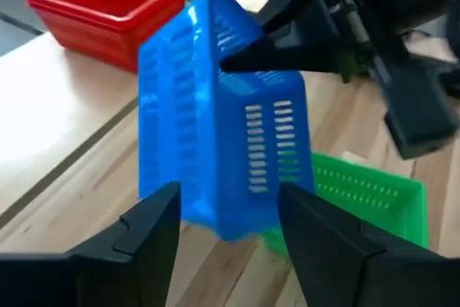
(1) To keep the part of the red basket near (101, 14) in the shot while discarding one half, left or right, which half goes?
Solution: Right
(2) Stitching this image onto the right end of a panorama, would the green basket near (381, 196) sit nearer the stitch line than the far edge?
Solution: No
